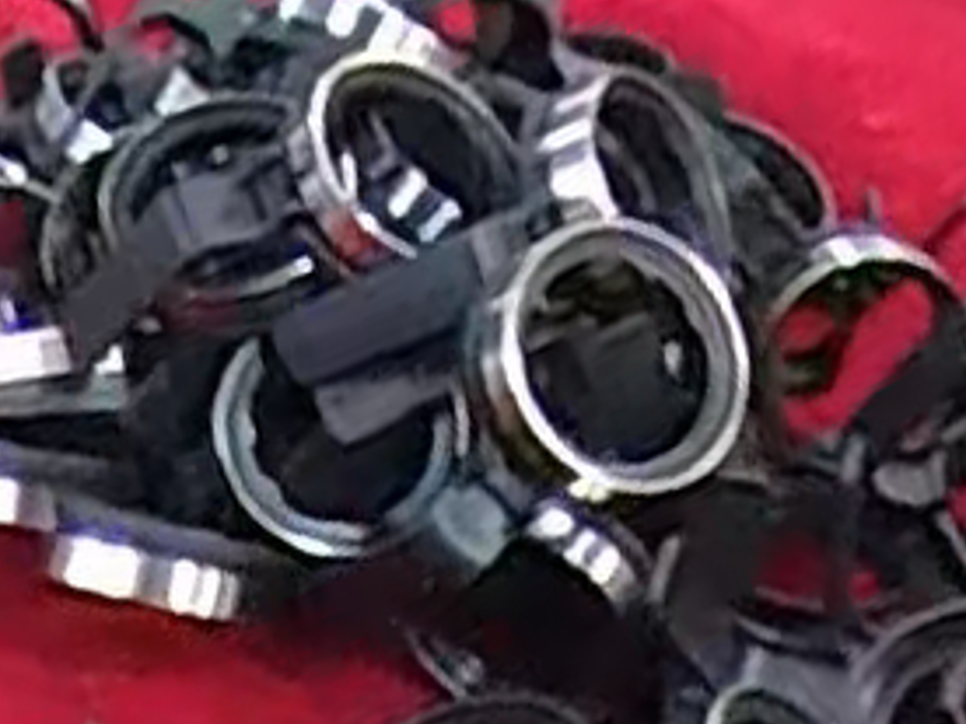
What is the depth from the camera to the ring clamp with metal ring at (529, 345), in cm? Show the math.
Edges: (278, 351), (752, 351)
Actual size across the view ≈ 12.1 cm
Size in pixels = 752 - 278 = 474 px
Focal length ≈ 2340 px
Depth = focal length * actual size / size in pixels = 2340 * 12.1 / 474 = 59.7 cm
